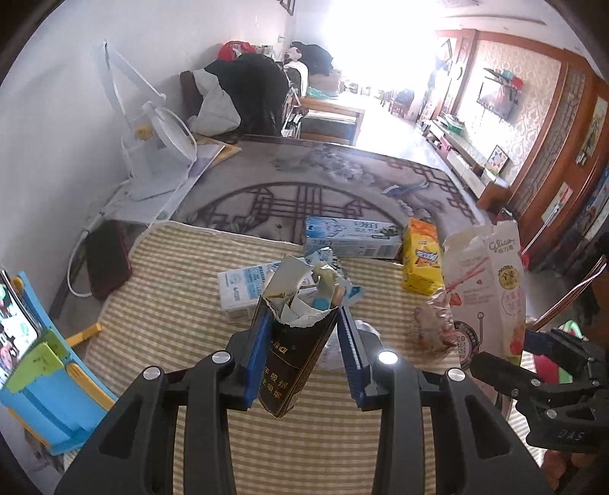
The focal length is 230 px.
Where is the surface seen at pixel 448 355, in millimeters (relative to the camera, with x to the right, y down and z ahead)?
(204, 140, 262)

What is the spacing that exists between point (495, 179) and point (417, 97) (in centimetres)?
295.0

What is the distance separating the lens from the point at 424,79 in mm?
3217

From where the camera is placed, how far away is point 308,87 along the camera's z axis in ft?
7.250

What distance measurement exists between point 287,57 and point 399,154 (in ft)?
6.078

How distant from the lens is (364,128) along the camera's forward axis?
9.604 ft

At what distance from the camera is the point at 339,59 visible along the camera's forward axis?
8.391 ft

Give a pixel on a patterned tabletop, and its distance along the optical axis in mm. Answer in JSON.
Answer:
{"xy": [305, 182], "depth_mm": 473}

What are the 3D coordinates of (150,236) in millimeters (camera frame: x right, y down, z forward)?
(-253, -33, 326)

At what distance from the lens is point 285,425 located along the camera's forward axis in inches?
7.79

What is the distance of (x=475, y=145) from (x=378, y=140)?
1.472m

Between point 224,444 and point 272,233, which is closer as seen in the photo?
point 224,444

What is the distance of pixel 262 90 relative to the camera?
2.086ft

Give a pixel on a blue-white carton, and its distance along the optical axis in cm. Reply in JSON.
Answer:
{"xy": [243, 285], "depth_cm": 25.8}

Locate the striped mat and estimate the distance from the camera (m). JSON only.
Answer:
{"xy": [182, 304], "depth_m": 0.269}

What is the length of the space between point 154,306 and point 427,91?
533.1 centimetres

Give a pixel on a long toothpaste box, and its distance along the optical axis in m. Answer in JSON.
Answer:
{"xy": [352, 236], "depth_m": 0.331}

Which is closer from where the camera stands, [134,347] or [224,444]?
[224,444]

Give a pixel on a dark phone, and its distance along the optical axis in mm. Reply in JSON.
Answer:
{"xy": [106, 259], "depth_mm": 279}

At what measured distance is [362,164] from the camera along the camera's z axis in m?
0.564

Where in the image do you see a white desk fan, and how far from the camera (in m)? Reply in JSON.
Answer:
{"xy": [159, 156], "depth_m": 0.384}

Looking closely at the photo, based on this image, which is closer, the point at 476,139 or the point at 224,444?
the point at 224,444

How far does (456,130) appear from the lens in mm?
2636
